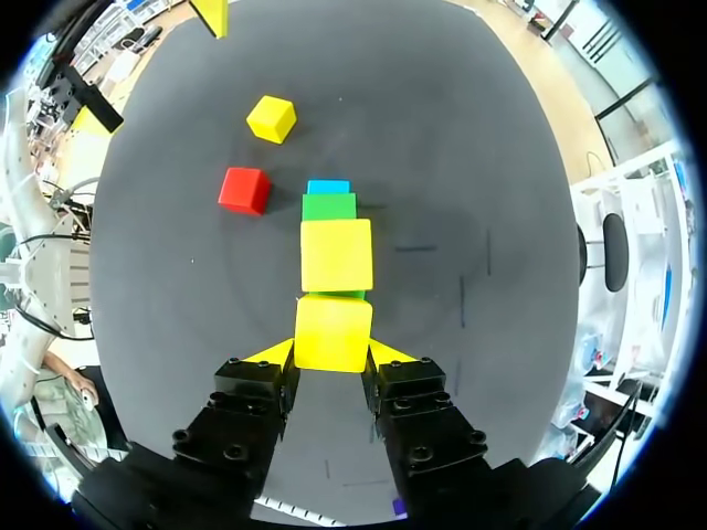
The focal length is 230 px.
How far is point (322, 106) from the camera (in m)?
0.193
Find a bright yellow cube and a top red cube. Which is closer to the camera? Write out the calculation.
Bright yellow cube: pixel (337, 248), depth ≈ 9.7 cm
Top red cube: pixel (246, 187), depth ≈ 16.0 cm
Depths: 9.7 < 16.0
Answer: bright yellow cube
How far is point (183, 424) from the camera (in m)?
0.174
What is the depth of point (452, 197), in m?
0.186
